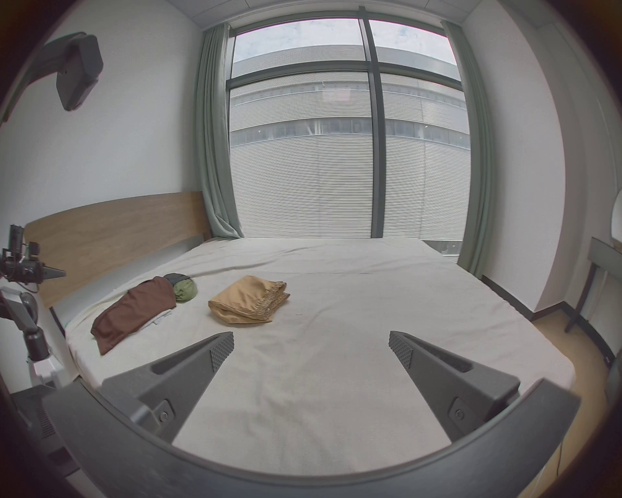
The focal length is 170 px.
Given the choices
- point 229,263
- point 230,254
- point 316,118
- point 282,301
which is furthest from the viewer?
point 316,118

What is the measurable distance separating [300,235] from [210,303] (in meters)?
1.118

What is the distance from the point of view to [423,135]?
43.71 inches

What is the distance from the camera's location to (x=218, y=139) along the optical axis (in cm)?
121.2

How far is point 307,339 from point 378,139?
1485 mm

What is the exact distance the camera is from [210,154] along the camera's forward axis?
1.241m

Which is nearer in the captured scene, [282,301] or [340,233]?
[282,301]

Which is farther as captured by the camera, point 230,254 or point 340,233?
point 340,233

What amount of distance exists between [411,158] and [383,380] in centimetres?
156.6

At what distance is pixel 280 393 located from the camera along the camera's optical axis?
27.5 cm

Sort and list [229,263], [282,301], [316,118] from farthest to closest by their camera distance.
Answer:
[316,118] > [229,263] > [282,301]

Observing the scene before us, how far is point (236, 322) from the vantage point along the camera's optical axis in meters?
0.472

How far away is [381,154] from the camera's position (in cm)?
120.5

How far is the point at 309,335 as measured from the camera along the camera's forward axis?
0.435 metres

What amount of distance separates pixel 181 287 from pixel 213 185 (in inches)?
42.33

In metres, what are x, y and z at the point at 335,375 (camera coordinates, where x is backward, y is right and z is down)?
(-0.313, 0.055, 0.276)

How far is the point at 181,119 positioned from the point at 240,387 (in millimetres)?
1910

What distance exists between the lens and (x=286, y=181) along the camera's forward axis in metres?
1.422

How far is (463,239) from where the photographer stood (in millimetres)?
1224

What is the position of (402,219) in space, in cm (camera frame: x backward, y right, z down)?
(-136.2, 81.6, -27.2)

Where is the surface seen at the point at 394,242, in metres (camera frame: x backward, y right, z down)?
(-1.267, 0.674, -0.059)

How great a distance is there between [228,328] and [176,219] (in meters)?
1.163

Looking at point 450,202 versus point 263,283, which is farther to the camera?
point 450,202
